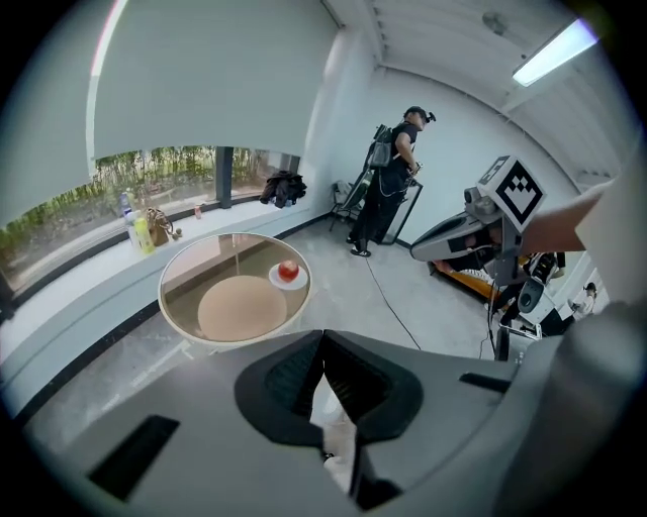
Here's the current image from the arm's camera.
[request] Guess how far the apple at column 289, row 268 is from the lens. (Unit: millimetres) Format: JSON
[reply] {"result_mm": 581}
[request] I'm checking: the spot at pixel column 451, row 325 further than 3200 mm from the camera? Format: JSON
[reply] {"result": false}
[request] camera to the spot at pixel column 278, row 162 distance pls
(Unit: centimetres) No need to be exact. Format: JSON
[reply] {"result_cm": 160}
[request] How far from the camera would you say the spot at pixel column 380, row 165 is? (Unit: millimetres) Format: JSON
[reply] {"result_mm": 1280}
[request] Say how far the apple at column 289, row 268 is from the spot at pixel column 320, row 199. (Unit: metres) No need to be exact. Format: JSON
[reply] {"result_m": 1.94}
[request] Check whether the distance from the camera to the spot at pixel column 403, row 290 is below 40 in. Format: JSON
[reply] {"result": false}
